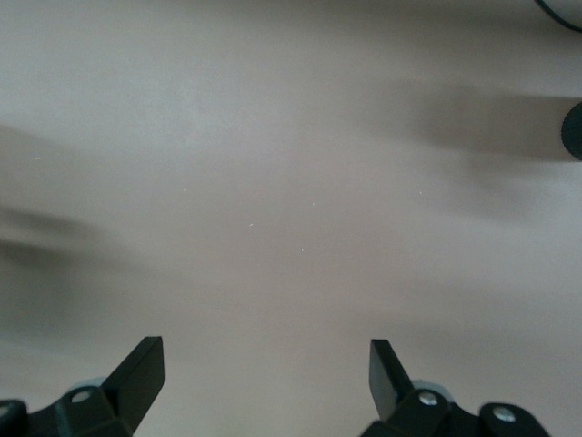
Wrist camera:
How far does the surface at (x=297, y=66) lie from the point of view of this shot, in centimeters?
56.6
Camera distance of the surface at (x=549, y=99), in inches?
21.0
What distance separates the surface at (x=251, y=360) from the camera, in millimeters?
630
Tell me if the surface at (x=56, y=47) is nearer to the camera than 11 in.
No
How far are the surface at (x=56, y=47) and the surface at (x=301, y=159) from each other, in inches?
18.4
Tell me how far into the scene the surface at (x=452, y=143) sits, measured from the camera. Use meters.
0.555
